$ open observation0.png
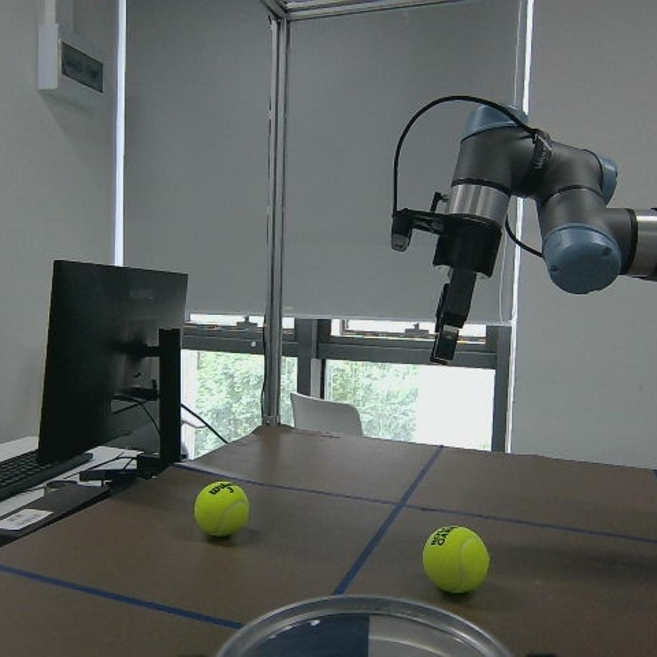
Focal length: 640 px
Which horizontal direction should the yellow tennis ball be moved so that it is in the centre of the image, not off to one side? Left.
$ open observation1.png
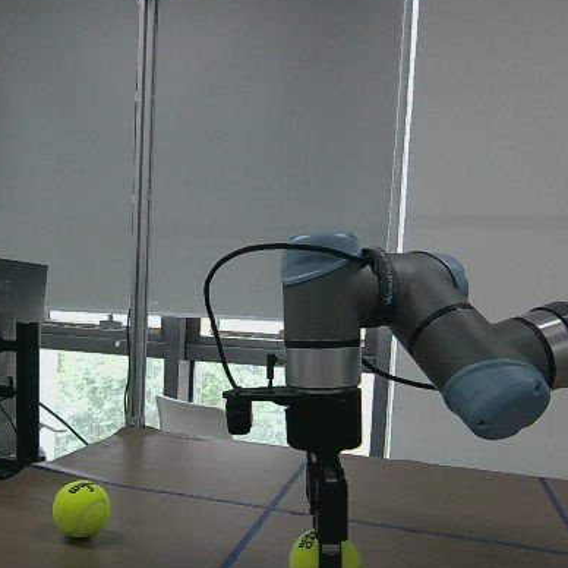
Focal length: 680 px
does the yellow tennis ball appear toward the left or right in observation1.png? Left.
